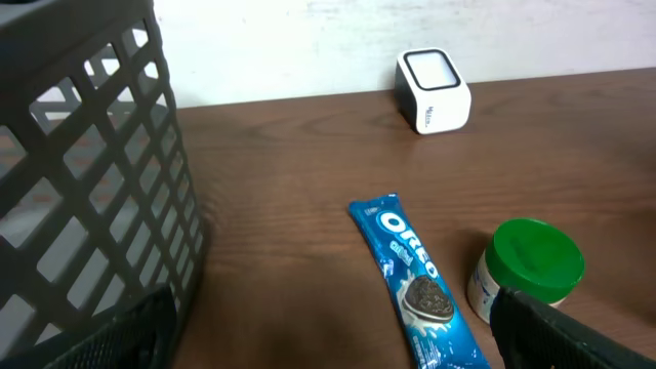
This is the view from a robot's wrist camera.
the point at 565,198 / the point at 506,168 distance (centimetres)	7.7
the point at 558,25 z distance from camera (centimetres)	58.5
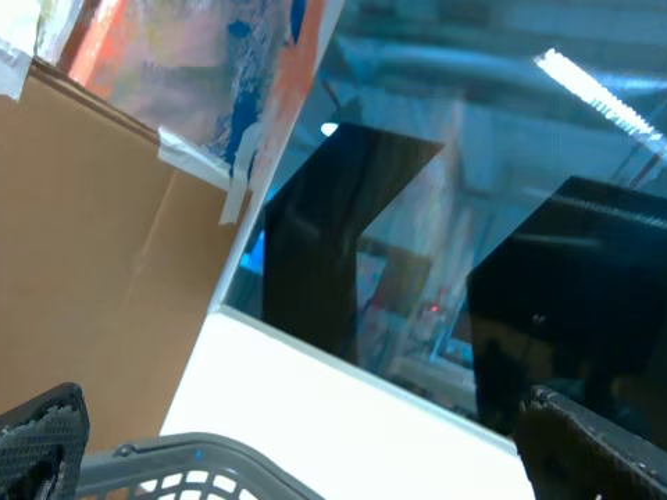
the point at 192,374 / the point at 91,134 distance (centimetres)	51.3
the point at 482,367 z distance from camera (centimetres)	74.5
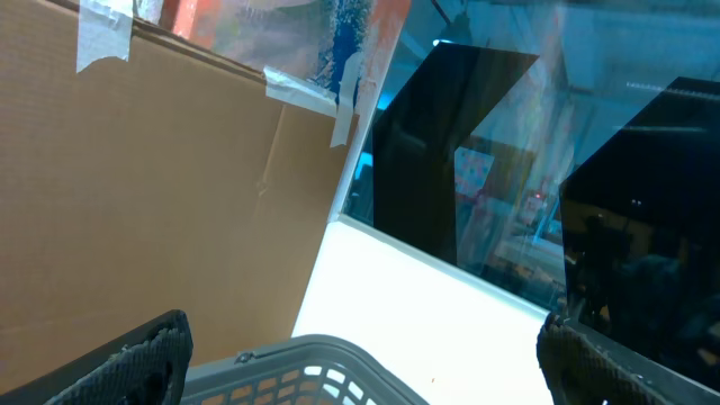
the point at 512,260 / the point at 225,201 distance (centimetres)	52.4
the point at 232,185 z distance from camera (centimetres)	60.0
